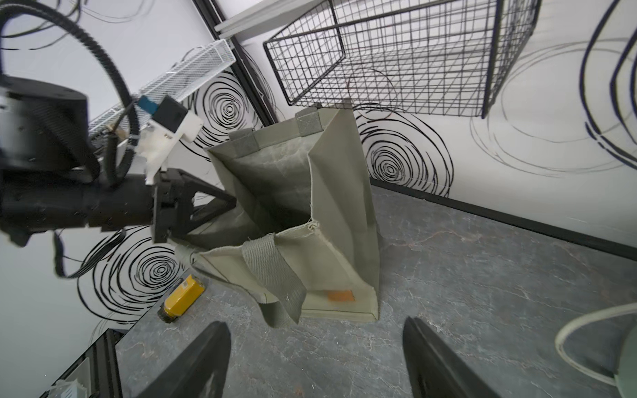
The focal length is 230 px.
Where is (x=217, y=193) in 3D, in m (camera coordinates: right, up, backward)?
(-0.137, 0.007, -0.310)

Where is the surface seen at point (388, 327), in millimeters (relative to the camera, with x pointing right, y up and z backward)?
(119, -204, -395)

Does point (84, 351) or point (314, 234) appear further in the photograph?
point (84, 351)

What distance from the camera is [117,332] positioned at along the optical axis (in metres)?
0.652

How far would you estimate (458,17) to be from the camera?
11.98 inches

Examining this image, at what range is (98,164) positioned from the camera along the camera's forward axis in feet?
0.753

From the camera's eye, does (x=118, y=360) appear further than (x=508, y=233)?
Yes

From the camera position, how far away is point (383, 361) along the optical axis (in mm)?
367

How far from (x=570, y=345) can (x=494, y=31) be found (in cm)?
38.5

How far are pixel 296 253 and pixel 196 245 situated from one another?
0.505ft

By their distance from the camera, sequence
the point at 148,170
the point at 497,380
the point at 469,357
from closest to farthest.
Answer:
the point at 148,170 < the point at 497,380 < the point at 469,357

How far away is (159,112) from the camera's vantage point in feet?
0.809

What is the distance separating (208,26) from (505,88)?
698 mm

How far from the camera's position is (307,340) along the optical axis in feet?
1.411

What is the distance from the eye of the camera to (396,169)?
1.941 ft

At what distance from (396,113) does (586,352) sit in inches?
17.18

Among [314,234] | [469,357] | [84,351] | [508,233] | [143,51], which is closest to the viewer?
[314,234]

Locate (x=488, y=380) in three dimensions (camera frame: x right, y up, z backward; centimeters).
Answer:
(22.8, -22.7, -31.2)

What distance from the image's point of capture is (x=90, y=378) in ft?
1.826

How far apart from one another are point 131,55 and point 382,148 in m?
0.634

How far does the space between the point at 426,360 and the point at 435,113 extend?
1.395 ft

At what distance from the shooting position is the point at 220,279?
279 mm

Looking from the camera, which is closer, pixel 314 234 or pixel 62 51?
pixel 314 234
